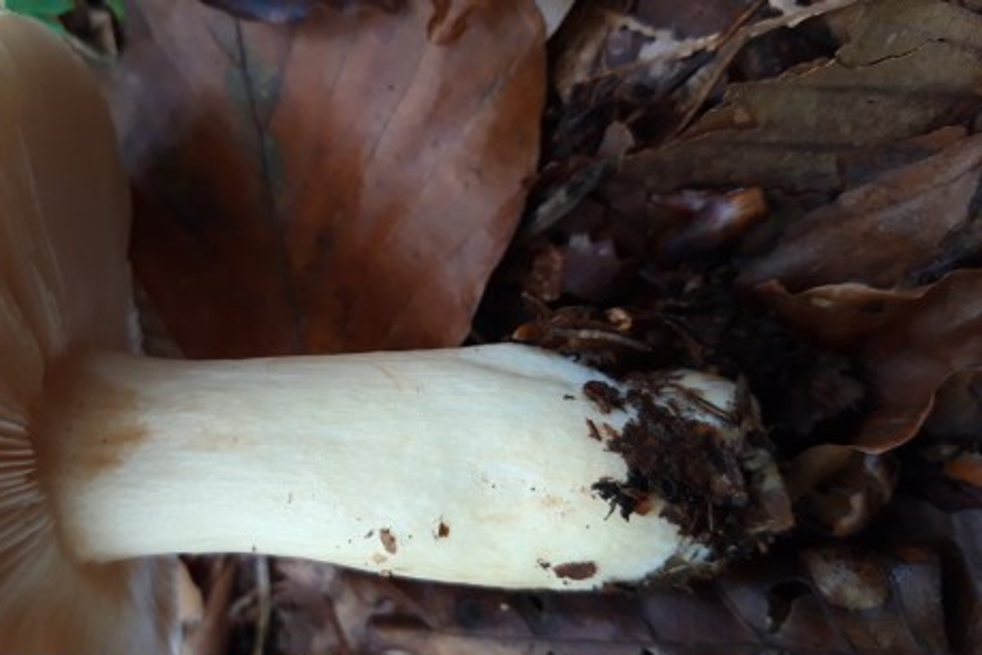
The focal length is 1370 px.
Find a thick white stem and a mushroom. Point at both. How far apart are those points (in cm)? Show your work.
Thick white stem: pixel (358, 467), depth ≈ 15.1 cm
Mushroom: pixel (180, 452), depth ≈ 15.1 cm
Gap across the image ≈ 2.0 cm
Depth gap = 15.1 - 15.1 = 0.0 cm
Distance = sqrt(gap across the image^2 + depth gap^2) = sqrt(2.0^2 + 0.0^2) = 2.0 cm
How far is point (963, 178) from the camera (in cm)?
15.5
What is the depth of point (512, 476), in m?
0.151
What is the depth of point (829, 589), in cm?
16.2
